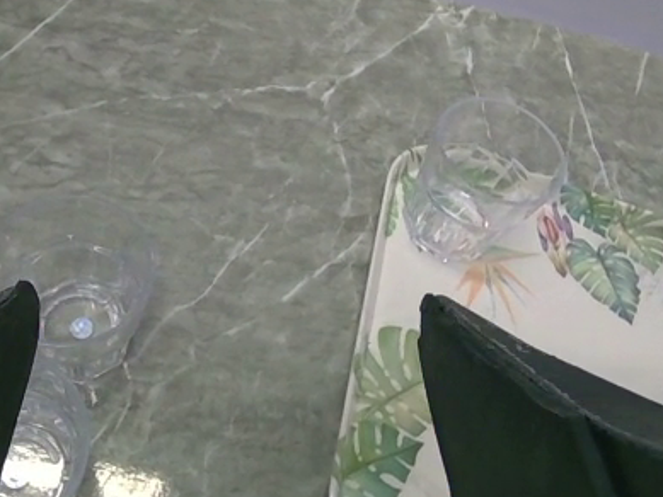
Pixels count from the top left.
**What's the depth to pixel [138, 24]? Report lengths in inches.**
20.2

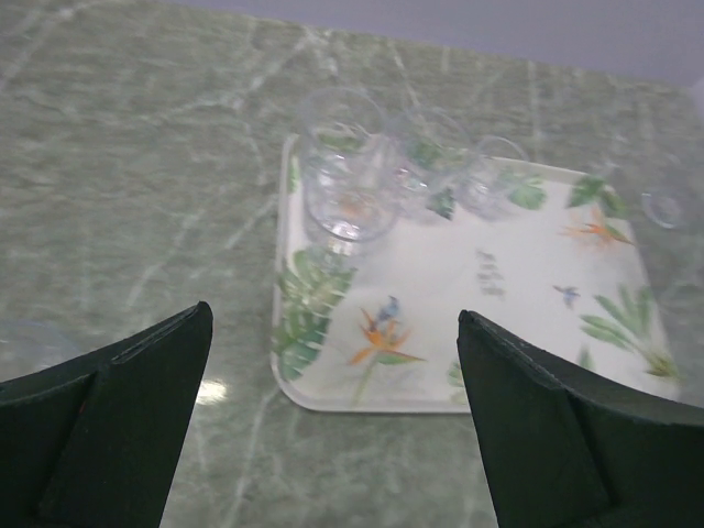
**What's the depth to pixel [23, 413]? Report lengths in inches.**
2.6

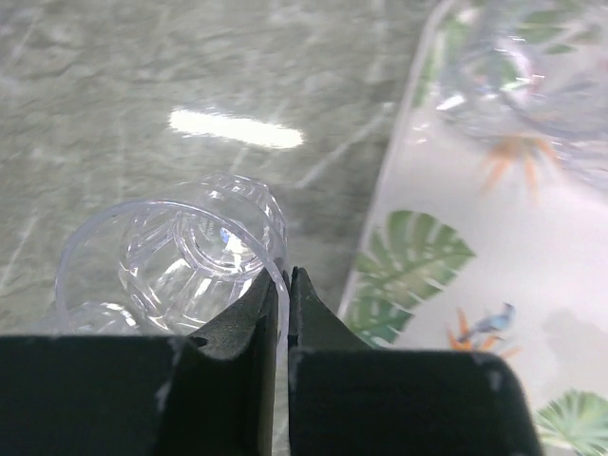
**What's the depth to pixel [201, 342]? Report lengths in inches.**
2.9

